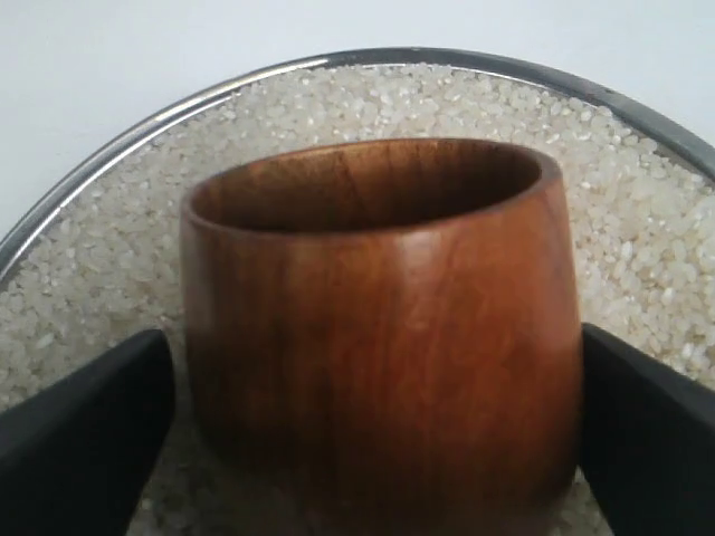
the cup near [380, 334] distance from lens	6.9 cm
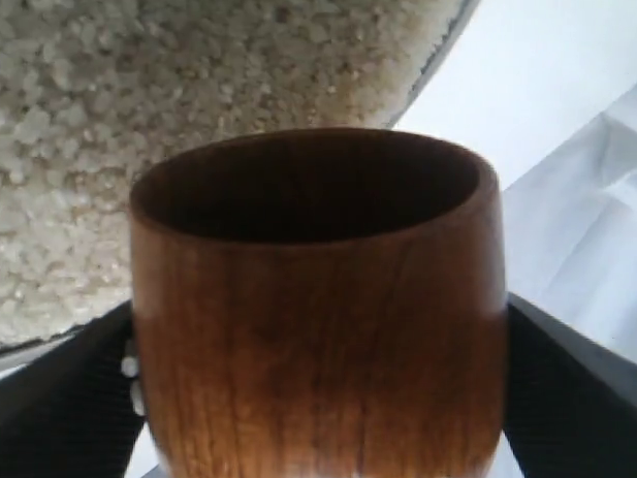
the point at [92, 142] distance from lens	11.2 cm
